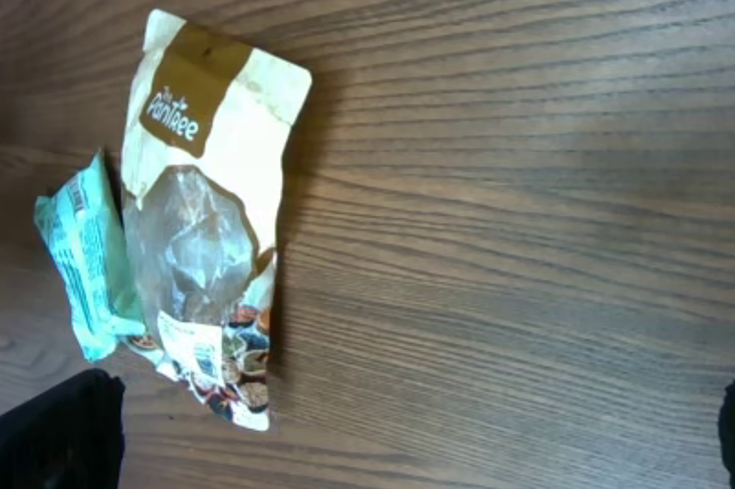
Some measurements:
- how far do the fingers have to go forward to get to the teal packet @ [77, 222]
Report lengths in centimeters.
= 26.9
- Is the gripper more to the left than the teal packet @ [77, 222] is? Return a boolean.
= false
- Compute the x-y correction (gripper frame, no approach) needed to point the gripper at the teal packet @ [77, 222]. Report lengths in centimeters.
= left by 23.7, then down by 11.2
